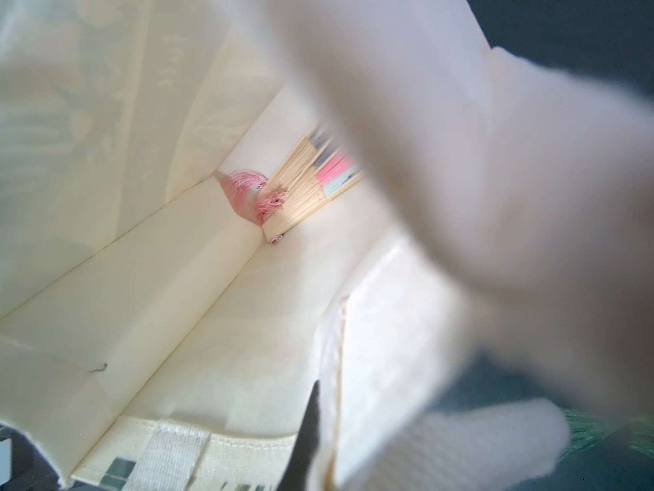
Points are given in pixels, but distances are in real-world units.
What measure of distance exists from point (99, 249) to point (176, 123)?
0.342 ft

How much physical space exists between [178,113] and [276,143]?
110mm

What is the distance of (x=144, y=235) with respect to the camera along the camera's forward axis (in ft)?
0.734

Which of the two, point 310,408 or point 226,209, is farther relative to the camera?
point 226,209

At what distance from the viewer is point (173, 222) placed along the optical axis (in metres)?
0.242

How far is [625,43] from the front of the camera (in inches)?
9.38

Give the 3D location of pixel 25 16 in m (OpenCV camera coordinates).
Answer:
(-0.094, -0.067, 0.083)

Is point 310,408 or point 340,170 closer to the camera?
point 310,408

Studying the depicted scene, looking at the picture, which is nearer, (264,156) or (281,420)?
(281,420)

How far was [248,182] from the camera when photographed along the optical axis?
0.290 m

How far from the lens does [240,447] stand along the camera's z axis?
143 mm

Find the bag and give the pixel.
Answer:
(254,327)

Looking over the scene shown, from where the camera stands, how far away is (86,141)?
14.3 cm

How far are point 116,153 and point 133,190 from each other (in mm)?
39

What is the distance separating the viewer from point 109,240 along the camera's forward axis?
0.671ft

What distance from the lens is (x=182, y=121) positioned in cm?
19.4

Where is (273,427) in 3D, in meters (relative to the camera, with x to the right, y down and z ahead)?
(-0.029, 0.091, 0.148)
